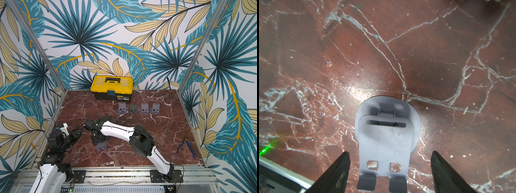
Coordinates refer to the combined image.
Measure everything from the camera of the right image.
**Question:** How far must the jaws travel forward to reach the level of the grey phone stand at <384, 136>, in mm? Return JSON.
**Answer:** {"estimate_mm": 25}

**Question:** Could you tell me how far to the left or right the grey phone stand at <384, 136> is from the fingers, in mm? Return JSON. Use signs: + is left.
**Answer:** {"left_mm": 6}

